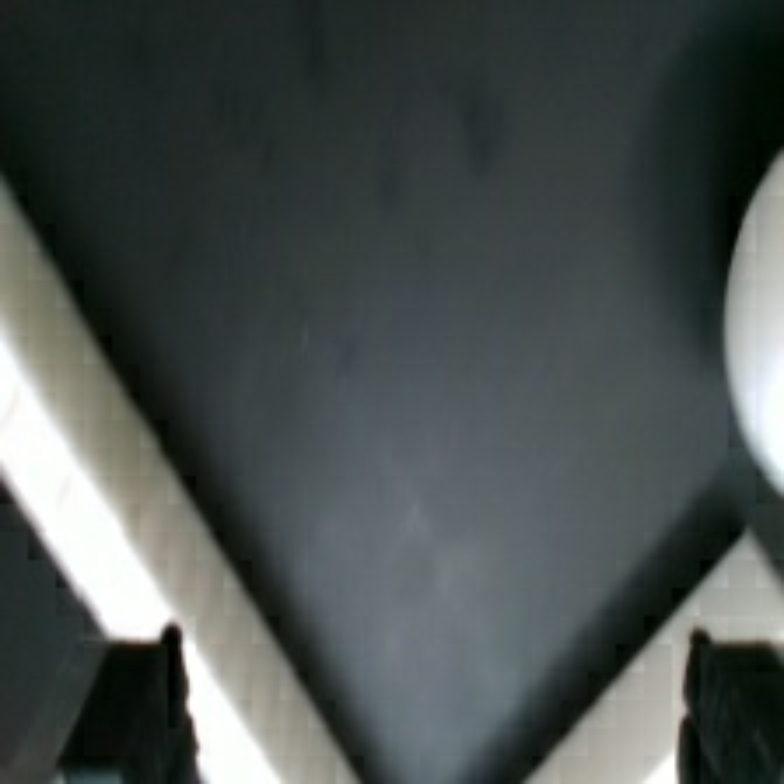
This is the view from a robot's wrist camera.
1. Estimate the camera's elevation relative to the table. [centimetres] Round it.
18
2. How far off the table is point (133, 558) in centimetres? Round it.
3
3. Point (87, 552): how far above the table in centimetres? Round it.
3
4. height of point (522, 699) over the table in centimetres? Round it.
0
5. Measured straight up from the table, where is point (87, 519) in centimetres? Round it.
3
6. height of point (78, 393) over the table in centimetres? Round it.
2
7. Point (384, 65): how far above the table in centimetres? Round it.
0
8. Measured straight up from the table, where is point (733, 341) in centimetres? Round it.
3
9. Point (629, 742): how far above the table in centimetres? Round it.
2
